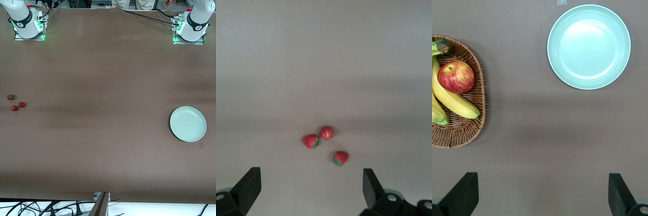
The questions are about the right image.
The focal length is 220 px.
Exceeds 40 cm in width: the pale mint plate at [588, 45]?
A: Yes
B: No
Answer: B
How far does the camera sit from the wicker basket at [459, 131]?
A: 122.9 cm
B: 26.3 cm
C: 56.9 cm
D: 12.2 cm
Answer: C
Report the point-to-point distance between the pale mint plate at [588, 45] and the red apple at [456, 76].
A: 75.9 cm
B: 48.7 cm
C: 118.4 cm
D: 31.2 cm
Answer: D
